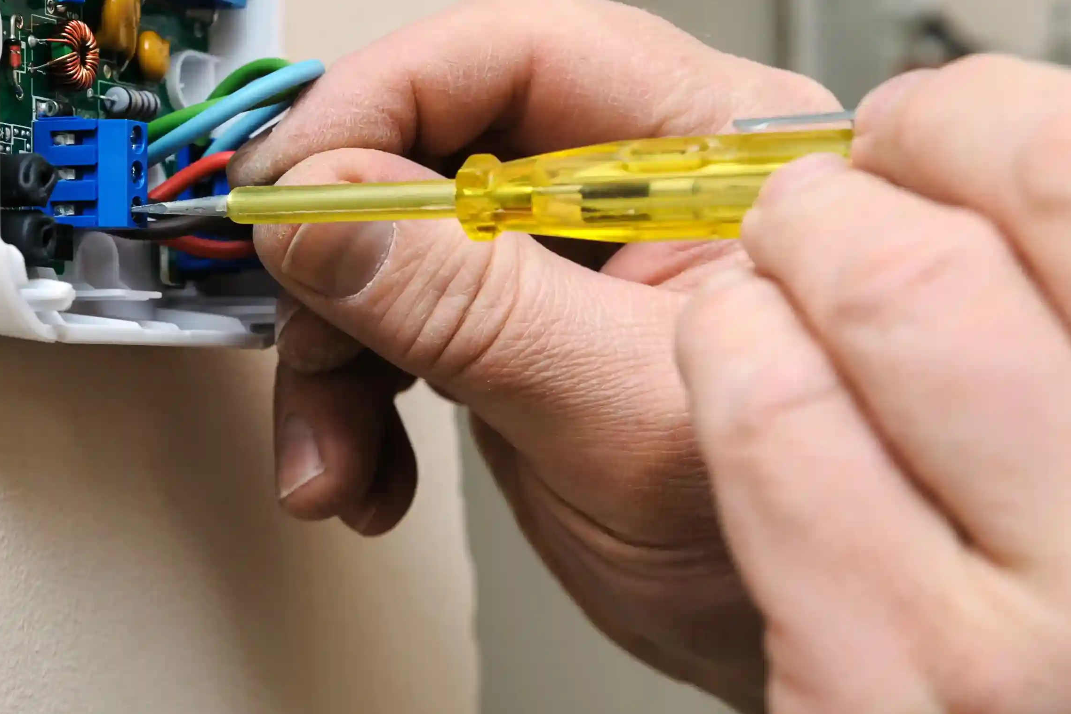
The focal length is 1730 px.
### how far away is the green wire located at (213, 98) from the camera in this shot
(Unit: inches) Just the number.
10.5

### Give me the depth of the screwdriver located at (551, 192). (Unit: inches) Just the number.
8.0

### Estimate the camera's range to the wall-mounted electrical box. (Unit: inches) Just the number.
9.8

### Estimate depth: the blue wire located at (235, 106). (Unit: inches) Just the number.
10.2

